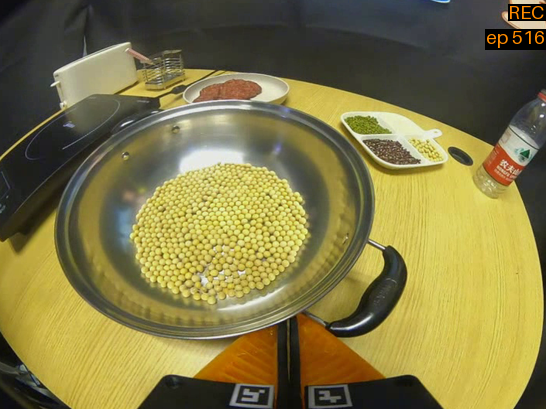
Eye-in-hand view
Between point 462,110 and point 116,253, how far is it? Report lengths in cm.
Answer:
70.7
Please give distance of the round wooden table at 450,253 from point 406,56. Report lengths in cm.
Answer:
49.6
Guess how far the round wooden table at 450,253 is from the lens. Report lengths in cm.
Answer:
22.3
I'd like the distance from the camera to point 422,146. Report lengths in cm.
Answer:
35.5
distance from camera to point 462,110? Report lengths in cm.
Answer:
42.9
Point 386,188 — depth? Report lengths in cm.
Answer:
29.6
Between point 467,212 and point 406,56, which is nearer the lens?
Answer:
point 467,212
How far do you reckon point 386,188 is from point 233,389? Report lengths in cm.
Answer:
29.9
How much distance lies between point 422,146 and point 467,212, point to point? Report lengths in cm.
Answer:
15.3
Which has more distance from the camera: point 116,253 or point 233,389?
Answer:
point 116,253
